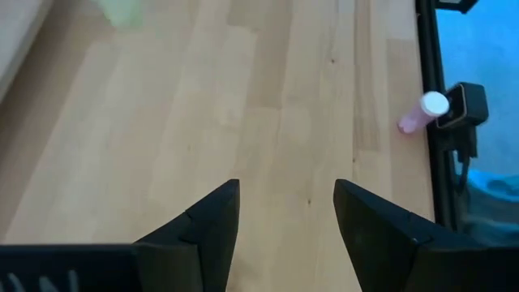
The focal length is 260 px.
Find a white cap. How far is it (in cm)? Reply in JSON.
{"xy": [433, 101], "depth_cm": 27.9}
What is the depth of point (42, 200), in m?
0.30
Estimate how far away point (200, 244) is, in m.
0.06
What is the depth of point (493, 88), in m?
1.35
